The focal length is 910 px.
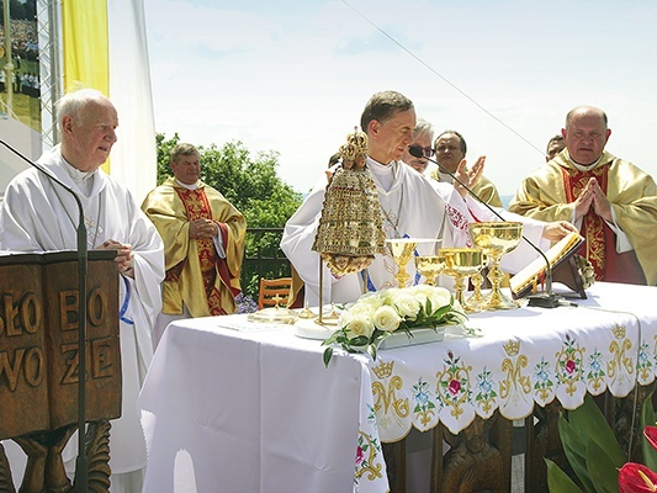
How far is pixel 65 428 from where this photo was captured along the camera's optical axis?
2.99 m

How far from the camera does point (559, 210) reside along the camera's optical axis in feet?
19.8

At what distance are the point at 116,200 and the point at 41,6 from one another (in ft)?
11.8

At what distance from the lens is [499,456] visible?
11.4ft

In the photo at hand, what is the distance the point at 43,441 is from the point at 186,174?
485 centimetres

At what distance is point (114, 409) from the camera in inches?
117

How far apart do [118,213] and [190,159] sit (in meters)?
3.18

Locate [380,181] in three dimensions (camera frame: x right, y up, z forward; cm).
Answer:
(26, 33, 459)

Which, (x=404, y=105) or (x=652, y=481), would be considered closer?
(x=652, y=481)

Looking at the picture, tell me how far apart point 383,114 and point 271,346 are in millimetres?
1635

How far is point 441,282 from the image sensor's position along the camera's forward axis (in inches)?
183

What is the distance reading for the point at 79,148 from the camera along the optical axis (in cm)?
434

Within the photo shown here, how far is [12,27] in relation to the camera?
24.2 ft

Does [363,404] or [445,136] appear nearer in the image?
[363,404]

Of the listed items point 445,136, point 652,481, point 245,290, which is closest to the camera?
point 652,481

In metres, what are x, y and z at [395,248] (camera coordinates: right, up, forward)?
(0.26, -0.01, 3.51)

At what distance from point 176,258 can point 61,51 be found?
1982 millimetres

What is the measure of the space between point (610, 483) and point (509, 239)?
1.15 m

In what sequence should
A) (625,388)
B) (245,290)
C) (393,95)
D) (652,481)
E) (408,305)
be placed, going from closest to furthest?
(652,481)
(408,305)
(625,388)
(393,95)
(245,290)

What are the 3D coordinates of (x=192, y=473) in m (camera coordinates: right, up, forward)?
(-0.50, -0.84, 3.36)

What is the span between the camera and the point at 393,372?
2.84 meters

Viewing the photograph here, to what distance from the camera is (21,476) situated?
13.2 feet

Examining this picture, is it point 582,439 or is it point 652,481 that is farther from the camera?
point 582,439
